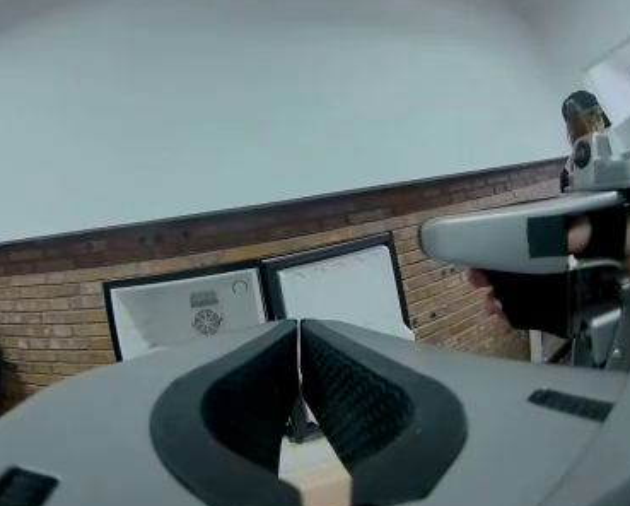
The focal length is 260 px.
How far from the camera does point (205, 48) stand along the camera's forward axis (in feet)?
2.708

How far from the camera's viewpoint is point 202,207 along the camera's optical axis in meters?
0.850

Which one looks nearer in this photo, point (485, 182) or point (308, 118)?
point (308, 118)

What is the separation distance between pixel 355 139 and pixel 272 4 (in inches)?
32.83

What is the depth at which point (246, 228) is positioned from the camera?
1.019 meters

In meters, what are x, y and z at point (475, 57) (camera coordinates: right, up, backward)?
(1.058, 1.176, -1.198)

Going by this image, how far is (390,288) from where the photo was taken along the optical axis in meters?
0.750

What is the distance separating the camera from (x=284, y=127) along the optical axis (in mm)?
915

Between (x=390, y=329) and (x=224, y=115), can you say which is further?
(x=224, y=115)

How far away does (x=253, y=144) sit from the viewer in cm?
88.8

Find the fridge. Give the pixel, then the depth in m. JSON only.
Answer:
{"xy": [188, 315], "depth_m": 0.769}

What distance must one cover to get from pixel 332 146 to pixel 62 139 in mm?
1130

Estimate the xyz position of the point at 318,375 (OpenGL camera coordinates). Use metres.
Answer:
(0.002, -0.051, -0.106)

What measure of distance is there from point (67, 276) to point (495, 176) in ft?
7.419

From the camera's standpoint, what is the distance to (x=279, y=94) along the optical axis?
907mm

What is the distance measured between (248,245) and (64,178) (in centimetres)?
79.8

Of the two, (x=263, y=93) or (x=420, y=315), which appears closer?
(x=263, y=93)

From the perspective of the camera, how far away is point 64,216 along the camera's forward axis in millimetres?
724
